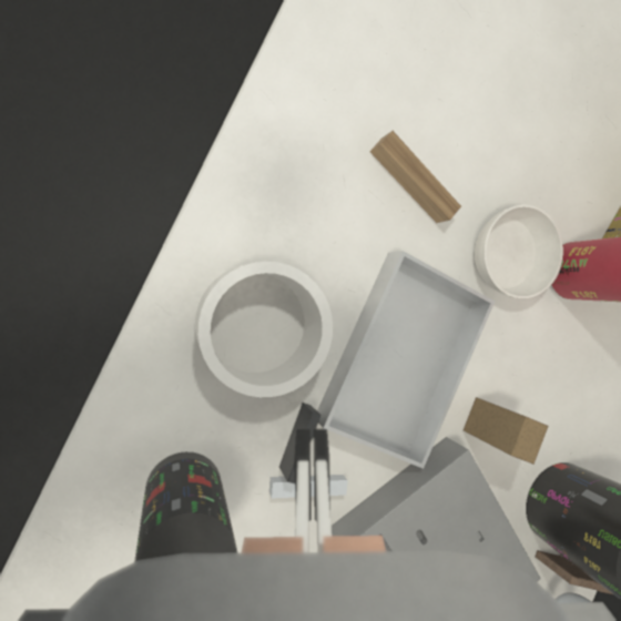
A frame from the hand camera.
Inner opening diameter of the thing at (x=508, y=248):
0.07 m
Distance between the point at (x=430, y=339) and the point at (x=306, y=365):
0.13 m
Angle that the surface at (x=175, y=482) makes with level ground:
90°
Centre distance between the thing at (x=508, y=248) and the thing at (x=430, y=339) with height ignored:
0.13 m
